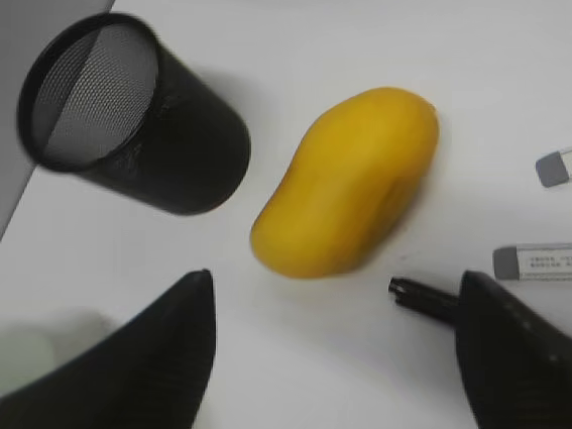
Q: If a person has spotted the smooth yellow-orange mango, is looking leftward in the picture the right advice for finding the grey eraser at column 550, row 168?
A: No
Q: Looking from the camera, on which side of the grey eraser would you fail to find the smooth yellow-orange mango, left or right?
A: Right
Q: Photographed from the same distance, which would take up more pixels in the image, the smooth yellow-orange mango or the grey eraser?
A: The smooth yellow-orange mango
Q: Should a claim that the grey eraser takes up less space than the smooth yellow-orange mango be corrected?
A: No
